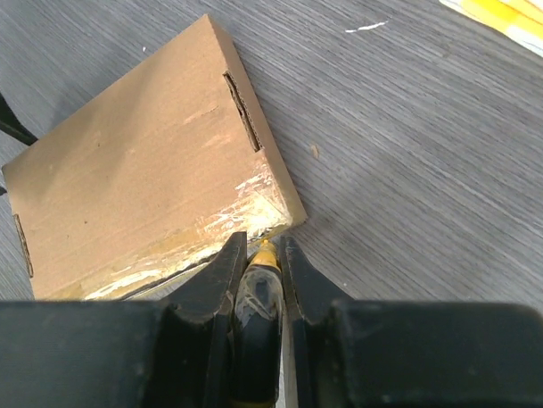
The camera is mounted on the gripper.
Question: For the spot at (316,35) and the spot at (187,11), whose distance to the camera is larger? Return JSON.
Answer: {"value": "spot at (187,11)"}

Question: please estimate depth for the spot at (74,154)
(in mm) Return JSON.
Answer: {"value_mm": 234}

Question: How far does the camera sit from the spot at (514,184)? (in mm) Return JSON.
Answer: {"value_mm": 170}

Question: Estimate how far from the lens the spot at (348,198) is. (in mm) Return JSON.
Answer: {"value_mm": 199}

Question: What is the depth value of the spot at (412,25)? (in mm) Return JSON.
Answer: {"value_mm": 189}

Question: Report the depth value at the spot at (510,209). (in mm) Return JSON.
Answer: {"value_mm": 170}

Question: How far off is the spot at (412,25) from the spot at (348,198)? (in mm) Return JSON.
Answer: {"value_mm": 100}

